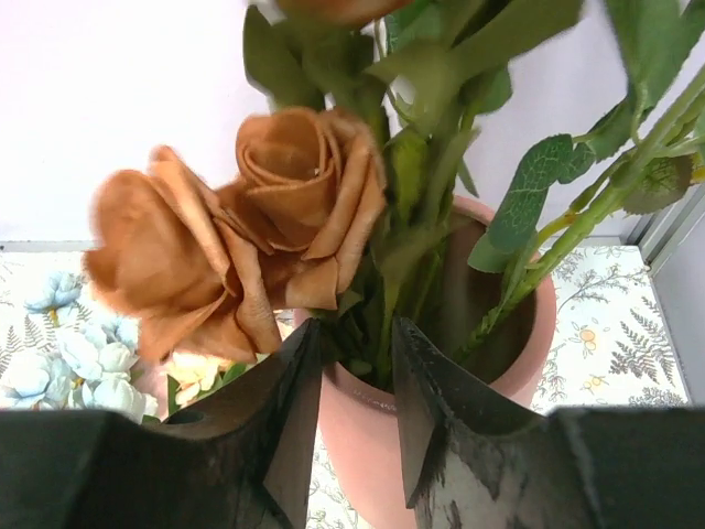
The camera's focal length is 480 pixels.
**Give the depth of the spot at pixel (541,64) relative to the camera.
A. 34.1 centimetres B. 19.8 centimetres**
A

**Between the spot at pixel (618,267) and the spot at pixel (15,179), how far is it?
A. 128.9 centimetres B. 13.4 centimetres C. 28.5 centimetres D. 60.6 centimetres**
D

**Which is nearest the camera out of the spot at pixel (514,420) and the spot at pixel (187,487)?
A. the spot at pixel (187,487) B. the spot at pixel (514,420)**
A

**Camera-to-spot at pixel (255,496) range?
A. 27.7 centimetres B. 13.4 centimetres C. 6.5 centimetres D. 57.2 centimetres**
C

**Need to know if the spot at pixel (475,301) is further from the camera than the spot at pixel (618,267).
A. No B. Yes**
A

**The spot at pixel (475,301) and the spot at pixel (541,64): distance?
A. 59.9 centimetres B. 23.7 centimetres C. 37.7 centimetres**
B

